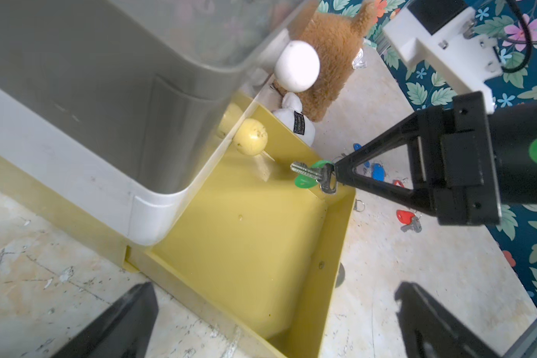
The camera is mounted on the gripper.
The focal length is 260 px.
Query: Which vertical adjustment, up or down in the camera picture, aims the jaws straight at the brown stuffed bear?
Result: up
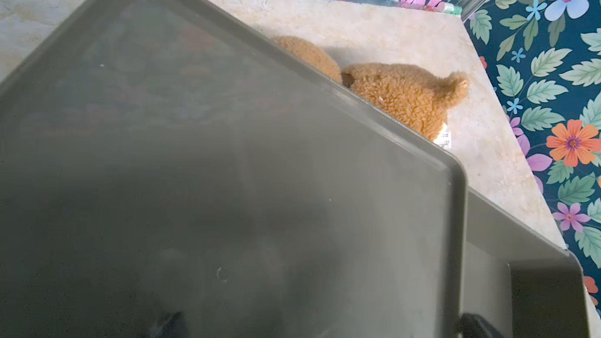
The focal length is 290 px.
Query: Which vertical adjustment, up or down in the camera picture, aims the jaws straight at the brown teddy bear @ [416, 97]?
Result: up
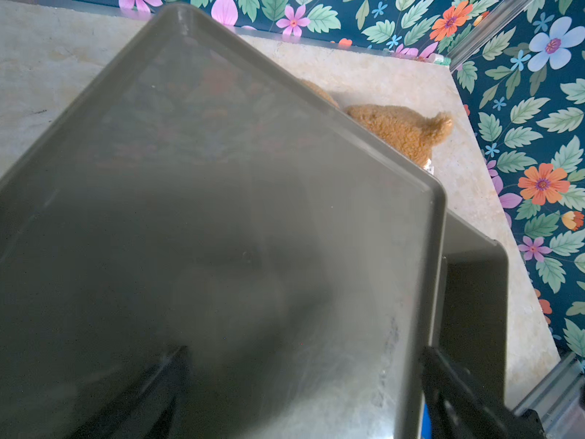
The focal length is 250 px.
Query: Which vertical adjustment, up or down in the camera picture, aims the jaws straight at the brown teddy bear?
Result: up
